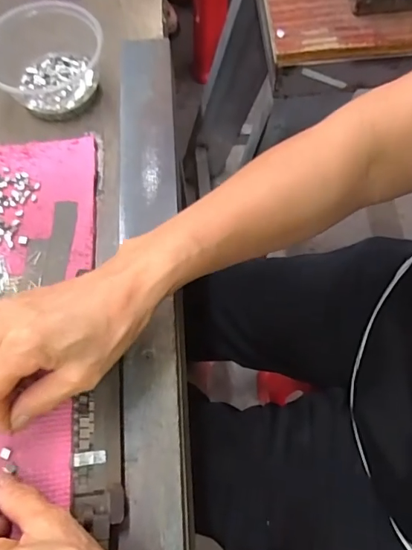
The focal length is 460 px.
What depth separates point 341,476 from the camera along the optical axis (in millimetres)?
427

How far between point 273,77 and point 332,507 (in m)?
0.468

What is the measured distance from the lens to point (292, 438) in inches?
18.54

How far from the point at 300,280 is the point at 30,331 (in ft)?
1.326

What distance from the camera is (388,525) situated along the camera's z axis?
397 millimetres

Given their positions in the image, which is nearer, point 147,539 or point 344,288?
point 147,539

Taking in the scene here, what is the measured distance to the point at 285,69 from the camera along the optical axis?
20.71 inches

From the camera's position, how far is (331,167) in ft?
1.058

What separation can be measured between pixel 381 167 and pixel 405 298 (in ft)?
0.494

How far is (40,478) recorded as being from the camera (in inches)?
11.95

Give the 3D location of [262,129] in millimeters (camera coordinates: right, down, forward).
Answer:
(75, -193, 616)

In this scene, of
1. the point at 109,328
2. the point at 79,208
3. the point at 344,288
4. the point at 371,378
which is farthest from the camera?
the point at 344,288

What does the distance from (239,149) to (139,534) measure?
109.0 centimetres

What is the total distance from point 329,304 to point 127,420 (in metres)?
0.336

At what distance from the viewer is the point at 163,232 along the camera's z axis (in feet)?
1.005

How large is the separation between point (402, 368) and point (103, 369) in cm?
25.4

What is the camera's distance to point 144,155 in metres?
0.410

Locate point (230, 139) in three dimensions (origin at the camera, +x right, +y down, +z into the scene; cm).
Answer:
(6.0, -31.8, 109.3)

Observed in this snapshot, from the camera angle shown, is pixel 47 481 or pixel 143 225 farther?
pixel 143 225

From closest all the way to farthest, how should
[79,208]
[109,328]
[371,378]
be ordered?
1. [109,328]
2. [79,208]
3. [371,378]

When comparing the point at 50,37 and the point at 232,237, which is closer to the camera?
the point at 232,237

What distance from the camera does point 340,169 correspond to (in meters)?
0.325

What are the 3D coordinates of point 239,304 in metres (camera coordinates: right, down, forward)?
(0.044, 0.040, 0.603)
